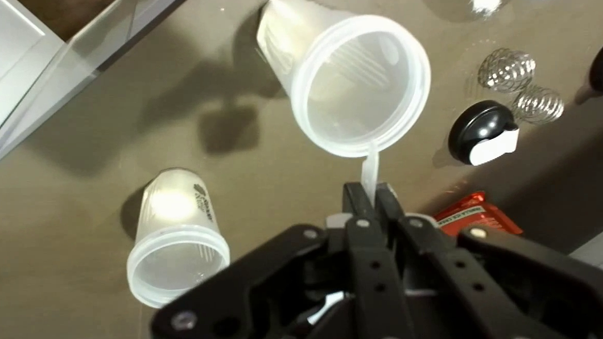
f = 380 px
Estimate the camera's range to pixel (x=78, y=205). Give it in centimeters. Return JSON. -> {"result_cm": 42.7}
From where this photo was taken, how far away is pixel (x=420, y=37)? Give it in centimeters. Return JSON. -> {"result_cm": 43.8}
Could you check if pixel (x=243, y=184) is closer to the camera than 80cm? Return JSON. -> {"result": true}
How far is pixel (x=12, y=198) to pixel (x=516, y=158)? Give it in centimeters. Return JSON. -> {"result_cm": 68.1}
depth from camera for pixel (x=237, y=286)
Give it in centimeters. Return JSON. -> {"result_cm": 9.6}
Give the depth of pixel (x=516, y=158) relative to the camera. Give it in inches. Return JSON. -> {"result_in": 23.7}
